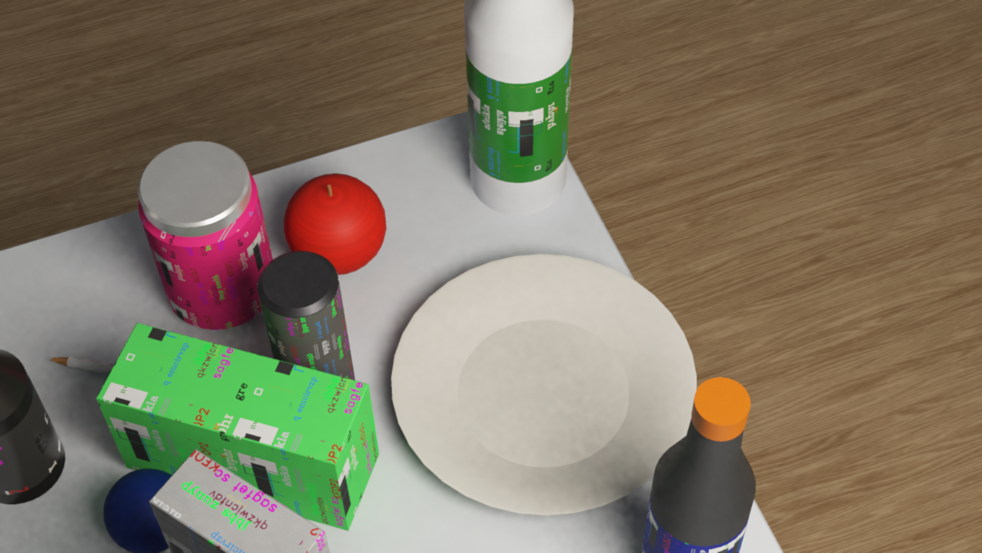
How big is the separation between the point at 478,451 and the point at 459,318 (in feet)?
0.356

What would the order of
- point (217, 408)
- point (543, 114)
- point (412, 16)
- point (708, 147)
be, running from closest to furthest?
point (217, 408), point (543, 114), point (708, 147), point (412, 16)

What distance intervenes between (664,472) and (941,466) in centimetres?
106.3

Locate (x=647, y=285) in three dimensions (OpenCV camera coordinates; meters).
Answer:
(0.206, 0.012, 1.990)

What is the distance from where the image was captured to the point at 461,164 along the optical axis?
1206mm

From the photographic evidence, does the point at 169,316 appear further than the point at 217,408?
Yes

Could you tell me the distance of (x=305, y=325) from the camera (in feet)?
3.197

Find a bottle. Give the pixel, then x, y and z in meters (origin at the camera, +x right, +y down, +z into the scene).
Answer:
(704, 478), at (0.120, 0.113, 0.846)

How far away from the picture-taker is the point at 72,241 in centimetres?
116.6

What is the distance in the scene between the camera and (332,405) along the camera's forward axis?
967 mm

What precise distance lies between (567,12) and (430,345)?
256mm

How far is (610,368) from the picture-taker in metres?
1.088

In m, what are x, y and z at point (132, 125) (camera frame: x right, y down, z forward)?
(-0.515, -0.217, 2.165)

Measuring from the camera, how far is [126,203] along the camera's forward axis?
2081 millimetres

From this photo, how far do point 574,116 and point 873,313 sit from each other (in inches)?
20.08

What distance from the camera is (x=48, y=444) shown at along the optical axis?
1.018 metres

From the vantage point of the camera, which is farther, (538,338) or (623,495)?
(538,338)

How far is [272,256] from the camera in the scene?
115.5 cm

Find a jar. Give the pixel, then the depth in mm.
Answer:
(205, 233), 1022 mm
